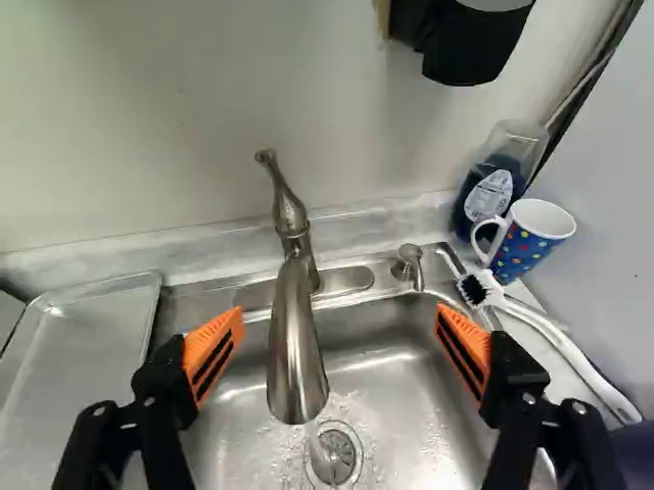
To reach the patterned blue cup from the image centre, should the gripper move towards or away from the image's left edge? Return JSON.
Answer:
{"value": "away from"}
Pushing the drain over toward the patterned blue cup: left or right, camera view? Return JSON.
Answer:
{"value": "right"}
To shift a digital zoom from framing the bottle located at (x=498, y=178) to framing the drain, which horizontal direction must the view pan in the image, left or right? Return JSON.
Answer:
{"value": "left"}
